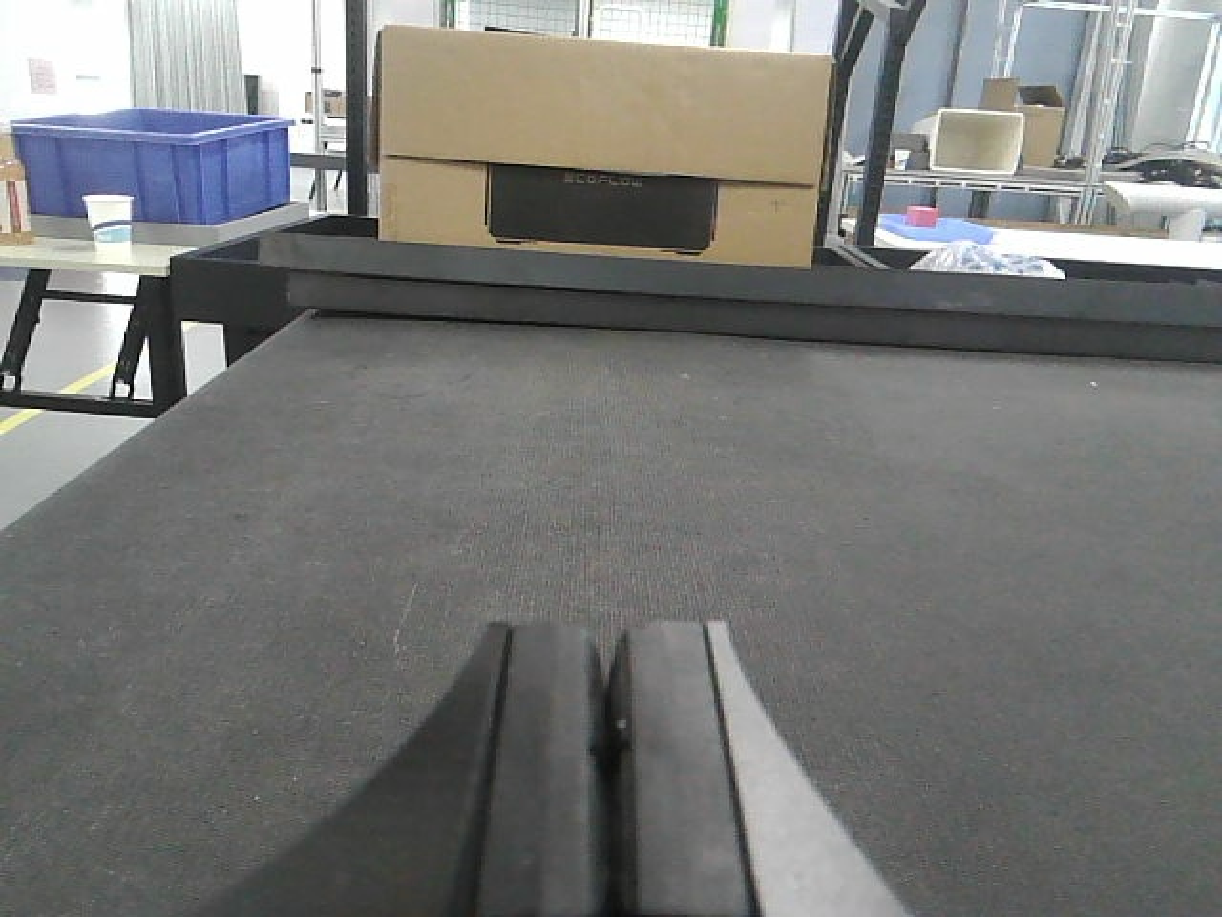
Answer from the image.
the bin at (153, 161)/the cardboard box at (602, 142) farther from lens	bin
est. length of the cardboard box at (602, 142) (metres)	0.455
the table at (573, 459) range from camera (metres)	0.623
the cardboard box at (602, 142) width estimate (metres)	0.208
